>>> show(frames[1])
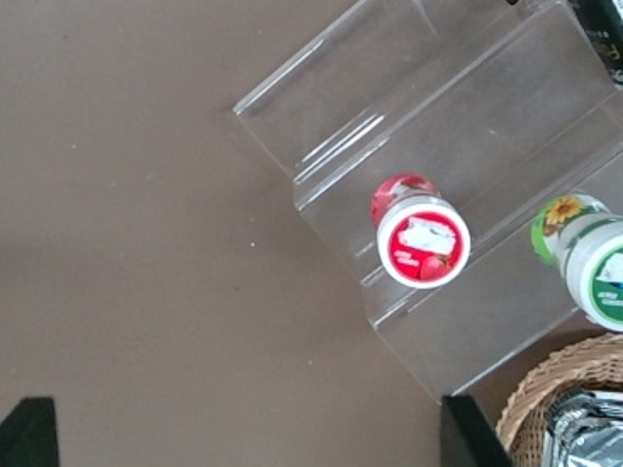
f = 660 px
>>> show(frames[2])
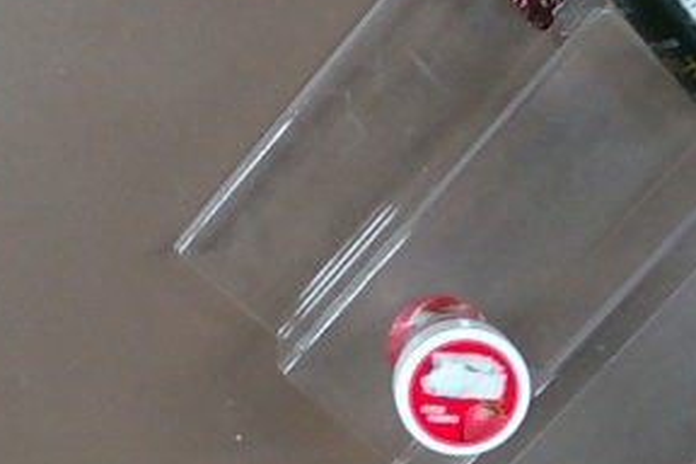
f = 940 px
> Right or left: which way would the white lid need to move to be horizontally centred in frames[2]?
left
